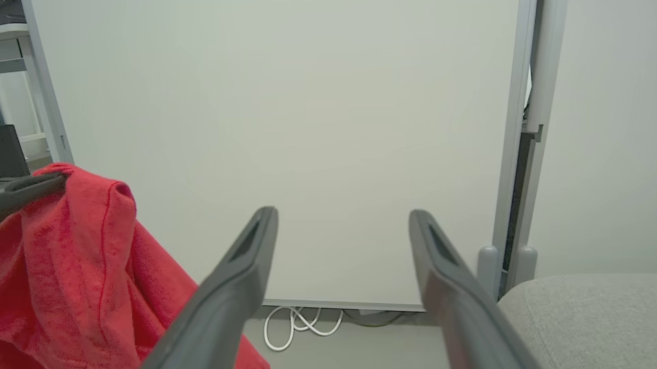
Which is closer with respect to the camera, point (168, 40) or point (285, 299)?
point (168, 40)

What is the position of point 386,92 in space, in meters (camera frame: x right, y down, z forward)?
(0.110, -0.177, 0.650)

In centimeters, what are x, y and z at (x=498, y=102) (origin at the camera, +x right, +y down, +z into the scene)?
(32.0, -15.5, 62.0)

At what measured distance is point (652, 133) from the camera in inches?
22.97

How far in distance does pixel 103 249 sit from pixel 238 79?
569 millimetres

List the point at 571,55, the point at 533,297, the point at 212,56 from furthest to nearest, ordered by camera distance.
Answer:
1. the point at 212,56
2. the point at 571,55
3. the point at 533,297

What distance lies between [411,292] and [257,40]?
2.101ft

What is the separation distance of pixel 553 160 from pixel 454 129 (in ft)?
0.67

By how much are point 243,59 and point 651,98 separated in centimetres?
76.8

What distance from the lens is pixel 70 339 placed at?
0.19 m

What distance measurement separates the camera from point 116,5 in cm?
68.7

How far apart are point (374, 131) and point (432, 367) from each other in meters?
0.53

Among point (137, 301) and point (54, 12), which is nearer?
point (137, 301)

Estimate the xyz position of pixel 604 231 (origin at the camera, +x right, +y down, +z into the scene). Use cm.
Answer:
(58.0, 9.9, 65.8)

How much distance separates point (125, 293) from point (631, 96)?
31.54 inches

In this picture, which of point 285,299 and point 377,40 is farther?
point 285,299

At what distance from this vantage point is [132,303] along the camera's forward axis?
0.20 metres

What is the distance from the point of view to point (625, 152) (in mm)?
603

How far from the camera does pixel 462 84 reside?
62.2 cm

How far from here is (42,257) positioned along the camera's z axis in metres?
0.19

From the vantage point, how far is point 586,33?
0.56m

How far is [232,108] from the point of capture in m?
0.71

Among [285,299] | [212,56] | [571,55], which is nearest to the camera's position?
[571,55]
